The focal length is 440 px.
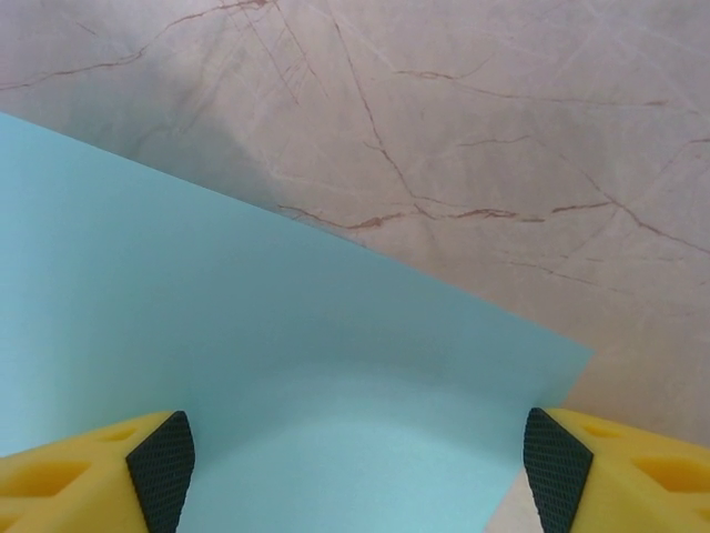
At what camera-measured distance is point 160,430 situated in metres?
0.081

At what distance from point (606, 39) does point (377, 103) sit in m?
0.041

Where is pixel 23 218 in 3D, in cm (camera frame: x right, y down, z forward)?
(-7.6, -1.2, 10.1)

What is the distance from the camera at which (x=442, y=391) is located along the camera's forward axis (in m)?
0.090

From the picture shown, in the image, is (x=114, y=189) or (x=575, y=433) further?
(x=114, y=189)

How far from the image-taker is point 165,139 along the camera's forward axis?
110 mm

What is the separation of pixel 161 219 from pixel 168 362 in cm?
3.2

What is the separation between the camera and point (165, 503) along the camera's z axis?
8.3 centimetres

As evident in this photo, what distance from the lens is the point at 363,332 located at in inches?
3.59

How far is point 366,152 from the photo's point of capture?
0.092 metres

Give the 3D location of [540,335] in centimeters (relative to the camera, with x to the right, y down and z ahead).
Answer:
(3.9, 1.4, 8.8)

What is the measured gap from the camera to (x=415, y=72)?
86 millimetres

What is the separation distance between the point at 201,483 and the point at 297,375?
0.035 metres

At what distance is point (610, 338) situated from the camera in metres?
0.083

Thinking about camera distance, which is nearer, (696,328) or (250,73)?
(696,328)

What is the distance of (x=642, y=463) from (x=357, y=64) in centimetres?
8.8

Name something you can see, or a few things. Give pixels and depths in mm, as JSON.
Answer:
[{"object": "paper", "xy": [222, 333], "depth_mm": 95}]

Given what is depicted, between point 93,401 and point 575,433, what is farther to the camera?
point 93,401
